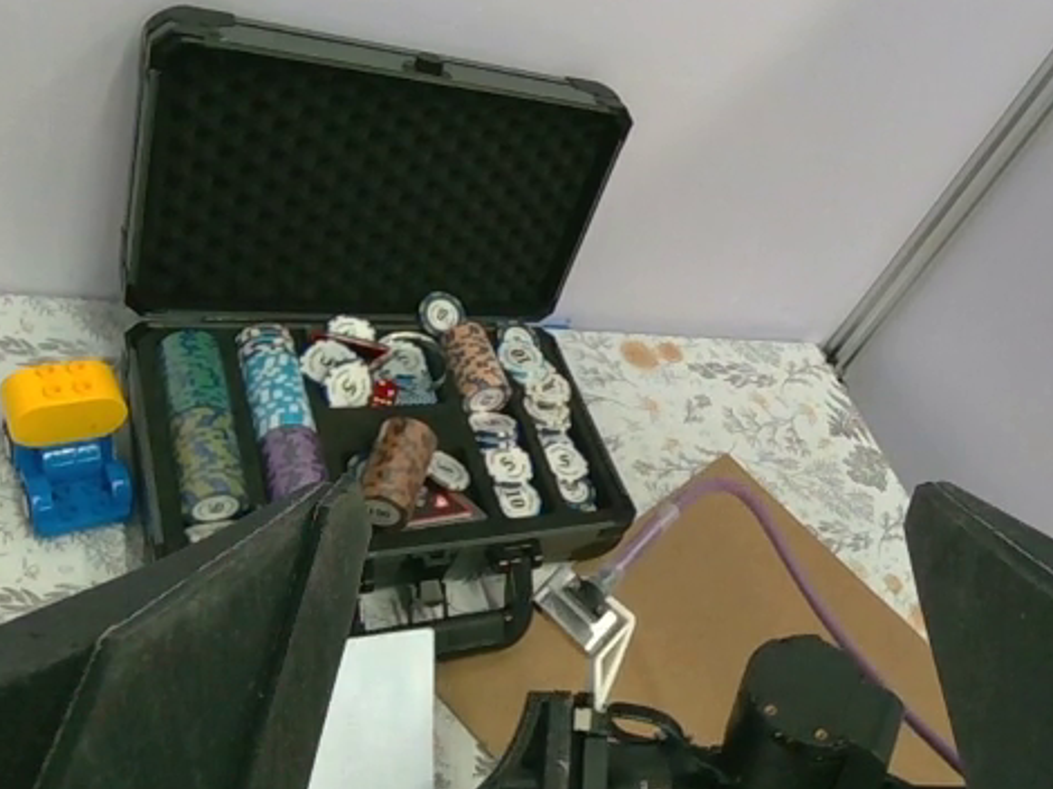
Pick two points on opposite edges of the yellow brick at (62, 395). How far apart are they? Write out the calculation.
Physical size ≈ 4.6 cm
Opposite edges: (57, 364), (69, 440)
Size in pixels = √((69 - 57)² + (440 - 364)²) = 77 px
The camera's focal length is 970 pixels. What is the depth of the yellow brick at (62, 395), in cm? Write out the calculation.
Depth = focal length × physical size / size in pixels = 970 × 4.6 / 77 = 57.9 cm
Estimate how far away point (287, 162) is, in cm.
63.5
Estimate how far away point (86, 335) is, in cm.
69.5
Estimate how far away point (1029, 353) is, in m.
0.946
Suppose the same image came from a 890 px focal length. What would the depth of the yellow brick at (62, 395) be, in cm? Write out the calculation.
Depth = focal length × physical size / size in pixels = 890 × 4.6 / 77 = 53.2 cm
